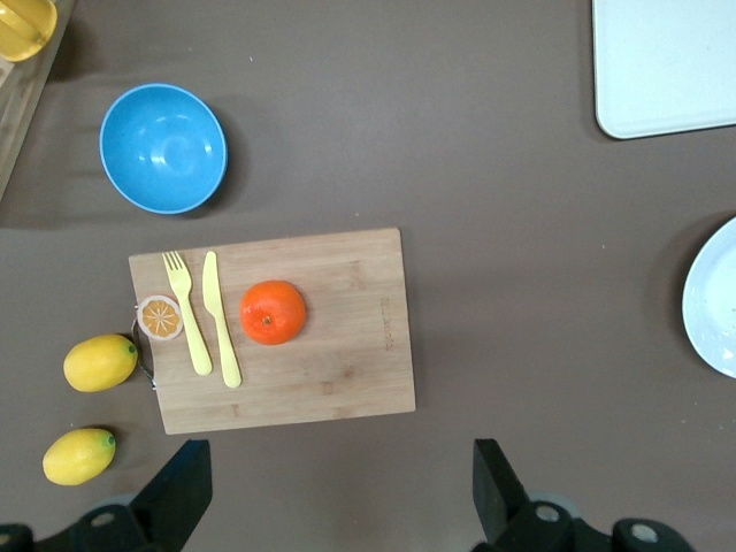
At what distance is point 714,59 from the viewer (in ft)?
1.668

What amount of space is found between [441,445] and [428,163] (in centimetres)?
36.8

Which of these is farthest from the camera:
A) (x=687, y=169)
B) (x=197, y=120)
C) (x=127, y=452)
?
(x=127, y=452)

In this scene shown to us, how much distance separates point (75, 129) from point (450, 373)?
54.5 cm

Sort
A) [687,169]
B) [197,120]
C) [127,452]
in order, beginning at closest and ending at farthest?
[197,120]
[687,169]
[127,452]

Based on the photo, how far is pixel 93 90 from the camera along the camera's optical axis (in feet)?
1.686

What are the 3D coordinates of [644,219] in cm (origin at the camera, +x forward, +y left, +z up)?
(54.4, -33.6, 7.6)

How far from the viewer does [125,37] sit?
1.654 feet

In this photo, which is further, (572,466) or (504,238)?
(572,466)

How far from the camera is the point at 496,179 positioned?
0.535 meters

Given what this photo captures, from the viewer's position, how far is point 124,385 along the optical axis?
0.581 m

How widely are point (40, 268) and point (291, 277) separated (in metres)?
0.316

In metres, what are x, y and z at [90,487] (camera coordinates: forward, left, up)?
(0.608, 0.388, -0.284)

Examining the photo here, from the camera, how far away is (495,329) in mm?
569

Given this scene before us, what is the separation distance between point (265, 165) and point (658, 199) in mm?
479

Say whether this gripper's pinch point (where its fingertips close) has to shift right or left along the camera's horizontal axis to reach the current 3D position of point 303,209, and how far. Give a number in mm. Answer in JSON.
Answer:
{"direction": "left", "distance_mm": 73}

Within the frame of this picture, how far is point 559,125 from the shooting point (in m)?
0.523

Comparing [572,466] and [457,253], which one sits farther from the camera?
[572,466]

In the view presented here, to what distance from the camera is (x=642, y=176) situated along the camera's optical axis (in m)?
0.535

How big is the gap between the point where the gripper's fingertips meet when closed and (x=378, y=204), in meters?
0.406

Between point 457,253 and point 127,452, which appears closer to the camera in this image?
point 457,253

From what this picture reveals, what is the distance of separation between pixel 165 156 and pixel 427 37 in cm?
33.3

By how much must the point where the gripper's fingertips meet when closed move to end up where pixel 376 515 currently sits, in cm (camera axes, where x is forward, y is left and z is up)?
(45.4, -1.7, -26.5)

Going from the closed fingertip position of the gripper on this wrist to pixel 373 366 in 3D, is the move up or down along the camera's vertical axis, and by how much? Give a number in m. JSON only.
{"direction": "down", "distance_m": 0.046}

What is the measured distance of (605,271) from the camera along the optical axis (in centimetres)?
55.6

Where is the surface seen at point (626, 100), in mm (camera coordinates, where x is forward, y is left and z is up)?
(516, -297, 211)

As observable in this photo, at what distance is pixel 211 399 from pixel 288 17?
18.52 inches
